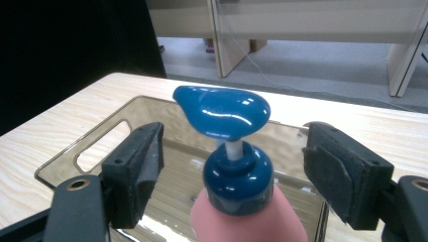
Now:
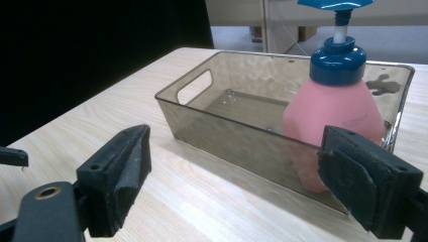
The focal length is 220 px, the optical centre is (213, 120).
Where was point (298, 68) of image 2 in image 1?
hidden
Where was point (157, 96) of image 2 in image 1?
[39, 173]
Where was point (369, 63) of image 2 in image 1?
[297, 126]
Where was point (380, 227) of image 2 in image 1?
on the gripper
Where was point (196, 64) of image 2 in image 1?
[126, 96]
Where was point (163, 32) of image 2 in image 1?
[105, 46]
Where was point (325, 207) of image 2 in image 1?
out of view
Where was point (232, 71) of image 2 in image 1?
[155, 117]
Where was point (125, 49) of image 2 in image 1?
[58, 66]
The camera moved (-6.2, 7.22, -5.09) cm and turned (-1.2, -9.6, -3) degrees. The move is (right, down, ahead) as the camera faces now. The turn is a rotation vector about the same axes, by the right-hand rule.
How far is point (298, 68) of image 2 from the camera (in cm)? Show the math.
Same point in image 1: hidden, so can't triangulate
Estimated depth ≈ 31.0 cm
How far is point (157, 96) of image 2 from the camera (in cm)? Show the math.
Same point in image 1: (39, 173)
Lens distortion: small
Corrected for the turn = (39, 173) rotated by (1.2, 9.6, 3) degrees = (91, 156)
Parallax in x = 91 - 157 = -66 px
Pixels from centre = 91 - 213 = -122 px
Depth = (focal length × move right - pixels from centre × move ahead) / parallax = (220 × (-6.2) - (-122) × (-5.09)) / (-66) = (-1364 - 620.98) / (-66) = -1984.98 / (-66) = 30.1 cm
